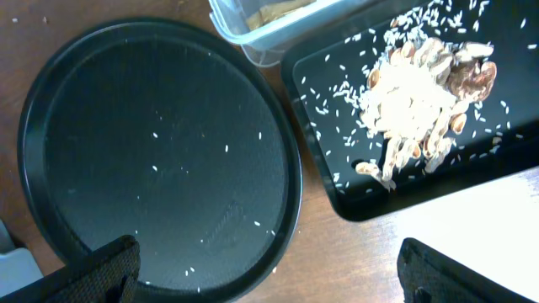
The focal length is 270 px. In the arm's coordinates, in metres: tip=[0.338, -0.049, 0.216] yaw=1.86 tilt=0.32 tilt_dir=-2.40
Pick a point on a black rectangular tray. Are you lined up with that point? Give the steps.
Black rectangular tray: at (362, 201)
Where the gripper would land: (295, 155)
Offset right in the image ≈ 0.075 m
Offset up in the image ≈ -0.050 m
Image right, in the arm's axes = (cos(yaw), sin(yaw)) = (cos(1.86), sin(1.86)) = (-0.285, 0.958)
Image up, in the arm's axes = (-sin(yaw), cos(yaw)) = (-0.958, -0.285)
Move = offset right * image right + offset up * image up = 0.075 * (-0.285, 0.958) + (-0.050) * (-0.958, -0.285) = (0.027, 0.086) m
Goal = tip + move = (0.338, -0.049) + (0.027, 0.086) = (0.365, 0.037) m
Length of the move = sqrt(0.027^2 + 0.086^2) = 0.090 m
Lined up (within 0.02 m)? 0.090 >= 0.02, so no
